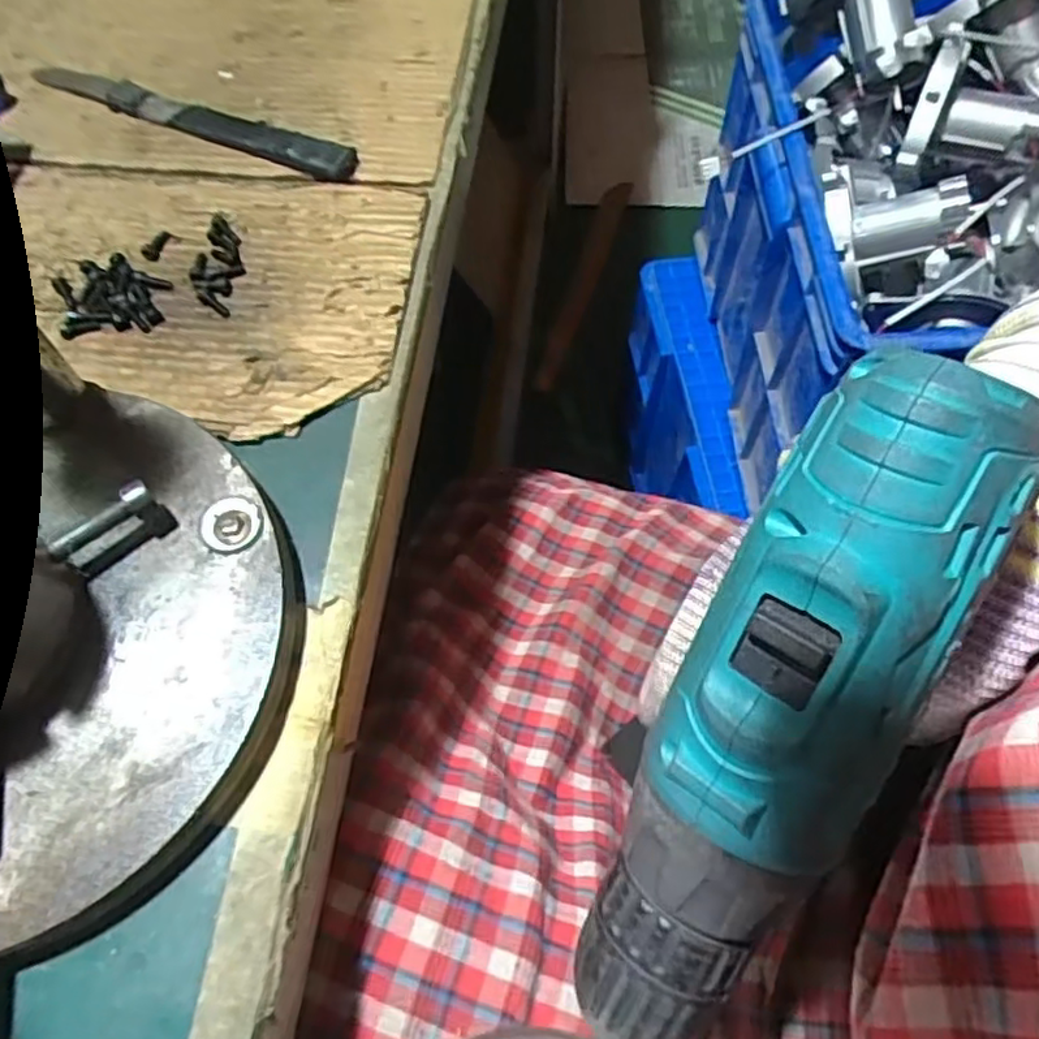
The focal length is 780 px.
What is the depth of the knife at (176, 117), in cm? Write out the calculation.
Edge pixels: (32, 74), (356, 170)
Physical span across the view ≈ 17.1 cm
Span in pixels = √((356 - 32)² + (170 - 74)²) = 338 px
Distance from the camera = focal length · physical span / span in pixels = 780 · 17.1 / 338 = 39.5 cm
